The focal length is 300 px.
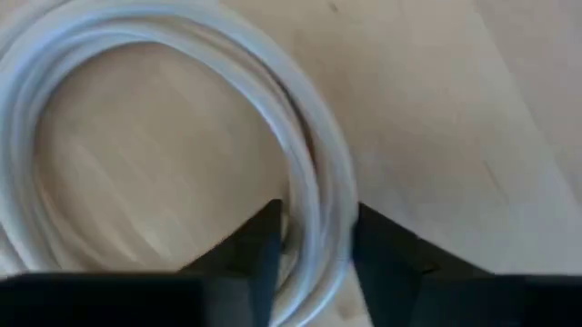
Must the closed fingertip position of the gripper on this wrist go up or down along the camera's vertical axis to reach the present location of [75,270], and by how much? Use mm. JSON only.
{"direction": "down", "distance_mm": 26}

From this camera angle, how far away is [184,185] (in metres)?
0.112

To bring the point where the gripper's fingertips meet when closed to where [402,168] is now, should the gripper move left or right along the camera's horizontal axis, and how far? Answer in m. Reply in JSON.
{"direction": "right", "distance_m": 0.028}

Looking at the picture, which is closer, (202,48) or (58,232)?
(202,48)

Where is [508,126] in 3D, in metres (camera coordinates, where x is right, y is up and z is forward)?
(0.070, 0.012, 0.093)

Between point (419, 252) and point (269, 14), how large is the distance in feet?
0.267

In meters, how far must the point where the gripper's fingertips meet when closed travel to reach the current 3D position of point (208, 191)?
0.042

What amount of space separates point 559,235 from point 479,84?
2.40 inches

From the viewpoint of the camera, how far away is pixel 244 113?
0.100 metres

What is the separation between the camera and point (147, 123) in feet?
0.349

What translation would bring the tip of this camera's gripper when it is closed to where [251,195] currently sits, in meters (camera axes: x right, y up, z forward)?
(-0.025, 0.006, 0.001)

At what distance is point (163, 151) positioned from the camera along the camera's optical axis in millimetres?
109

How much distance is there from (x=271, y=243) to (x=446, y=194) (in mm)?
65

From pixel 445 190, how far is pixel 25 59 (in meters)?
0.147

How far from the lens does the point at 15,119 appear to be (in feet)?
0.350

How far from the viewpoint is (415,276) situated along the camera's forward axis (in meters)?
0.061

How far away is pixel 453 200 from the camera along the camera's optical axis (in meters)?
0.102

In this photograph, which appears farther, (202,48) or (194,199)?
(194,199)

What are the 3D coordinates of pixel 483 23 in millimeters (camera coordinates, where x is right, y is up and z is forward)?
(57, 41, 86)

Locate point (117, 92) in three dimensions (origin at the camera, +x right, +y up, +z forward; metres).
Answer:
(-0.061, 0.025, 0.104)

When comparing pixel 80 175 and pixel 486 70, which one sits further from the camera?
pixel 80 175

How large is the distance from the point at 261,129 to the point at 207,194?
34mm

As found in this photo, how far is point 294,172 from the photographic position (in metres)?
0.095

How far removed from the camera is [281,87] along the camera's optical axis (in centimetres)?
9.2

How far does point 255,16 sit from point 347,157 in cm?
5.4
